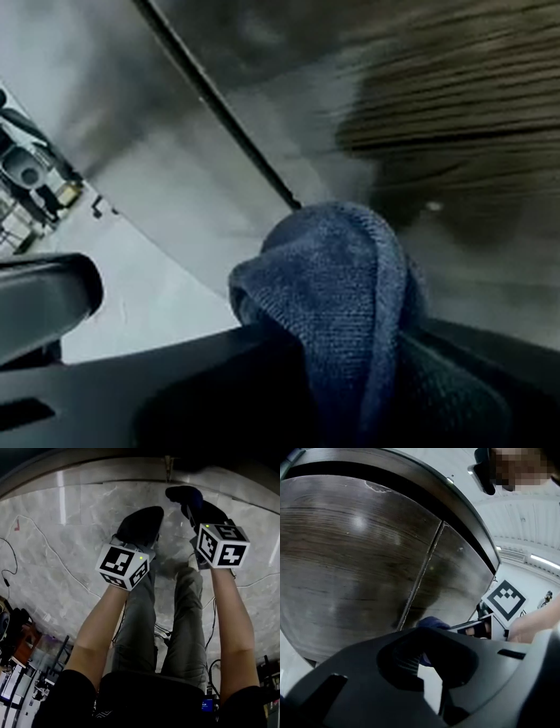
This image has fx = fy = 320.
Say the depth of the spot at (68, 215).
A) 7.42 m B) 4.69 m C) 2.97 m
C
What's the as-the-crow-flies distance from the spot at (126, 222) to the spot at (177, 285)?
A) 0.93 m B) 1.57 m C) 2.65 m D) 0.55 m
A
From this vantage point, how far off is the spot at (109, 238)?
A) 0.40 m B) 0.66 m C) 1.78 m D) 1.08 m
C
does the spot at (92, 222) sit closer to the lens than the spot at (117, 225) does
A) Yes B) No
B
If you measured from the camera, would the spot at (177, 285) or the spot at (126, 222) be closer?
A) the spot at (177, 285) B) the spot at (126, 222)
A
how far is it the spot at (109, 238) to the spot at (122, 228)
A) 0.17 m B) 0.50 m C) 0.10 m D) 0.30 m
C
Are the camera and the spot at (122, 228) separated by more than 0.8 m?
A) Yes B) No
A
